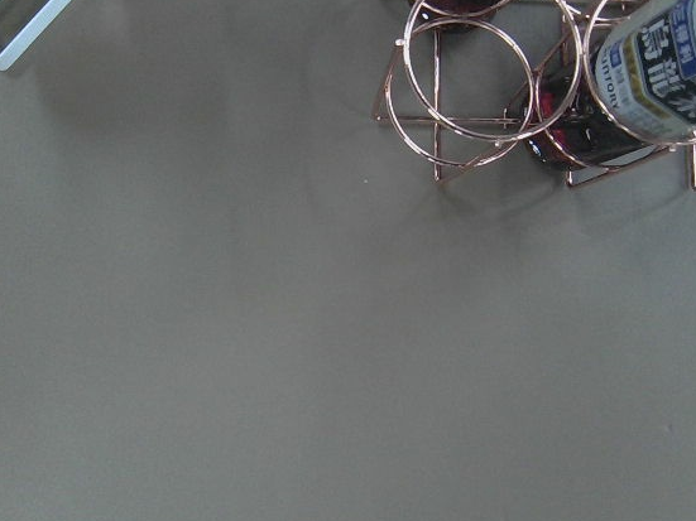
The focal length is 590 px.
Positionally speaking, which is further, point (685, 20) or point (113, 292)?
point (113, 292)

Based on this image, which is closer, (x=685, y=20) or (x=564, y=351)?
(x=685, y=20)

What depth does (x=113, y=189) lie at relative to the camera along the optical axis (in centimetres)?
37.1

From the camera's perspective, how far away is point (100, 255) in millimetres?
369

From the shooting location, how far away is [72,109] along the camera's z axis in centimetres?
37.2

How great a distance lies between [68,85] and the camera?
1.222 feet

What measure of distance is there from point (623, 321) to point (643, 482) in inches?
4.13

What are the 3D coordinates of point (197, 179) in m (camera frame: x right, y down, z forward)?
(-0.097, -0.052, 0.376)

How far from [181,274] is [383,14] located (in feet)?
0.716

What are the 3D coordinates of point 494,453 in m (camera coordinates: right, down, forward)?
(0.094, 0.124, 0.381)

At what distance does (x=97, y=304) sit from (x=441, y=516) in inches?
10.02

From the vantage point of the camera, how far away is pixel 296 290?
0.377 meters

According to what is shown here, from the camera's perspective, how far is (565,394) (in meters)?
0.386

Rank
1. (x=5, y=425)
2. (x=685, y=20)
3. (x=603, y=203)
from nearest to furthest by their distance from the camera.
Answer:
(x=685, y=20), (x=5, y=425), (x=603, y=203)

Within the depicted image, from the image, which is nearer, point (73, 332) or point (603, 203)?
point (73, 332)

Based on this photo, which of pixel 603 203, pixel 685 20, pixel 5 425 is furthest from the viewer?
pixel 603 203

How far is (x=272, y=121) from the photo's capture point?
382 millimetres

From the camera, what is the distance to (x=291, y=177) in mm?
381

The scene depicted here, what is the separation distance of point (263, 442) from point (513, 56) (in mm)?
303

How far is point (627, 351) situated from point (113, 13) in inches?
15.88

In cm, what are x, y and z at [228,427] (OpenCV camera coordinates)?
(-7.5, 10.4, 36.9)

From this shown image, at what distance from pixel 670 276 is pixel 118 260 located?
36.2cm

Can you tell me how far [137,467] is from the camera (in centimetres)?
36.4
